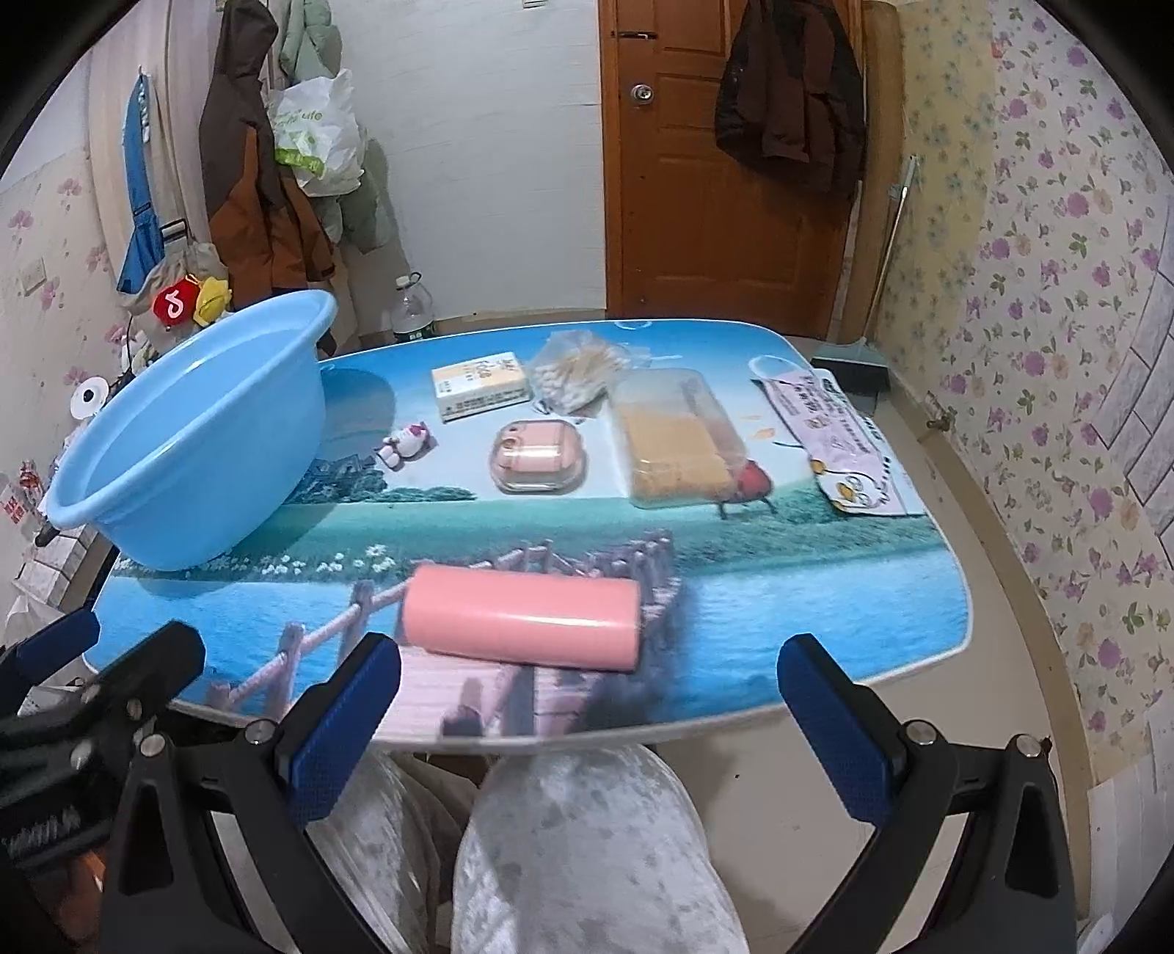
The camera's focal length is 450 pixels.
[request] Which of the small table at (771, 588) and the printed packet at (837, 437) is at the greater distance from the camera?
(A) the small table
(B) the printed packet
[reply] B
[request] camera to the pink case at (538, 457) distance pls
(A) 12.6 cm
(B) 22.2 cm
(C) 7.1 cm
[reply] B
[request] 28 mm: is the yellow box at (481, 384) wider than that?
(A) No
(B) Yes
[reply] B
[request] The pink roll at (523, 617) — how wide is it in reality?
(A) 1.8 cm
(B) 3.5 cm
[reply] B
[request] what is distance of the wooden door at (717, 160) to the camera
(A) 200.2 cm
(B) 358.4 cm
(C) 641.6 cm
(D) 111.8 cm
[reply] D
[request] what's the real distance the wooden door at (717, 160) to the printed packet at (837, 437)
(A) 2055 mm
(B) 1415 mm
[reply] B
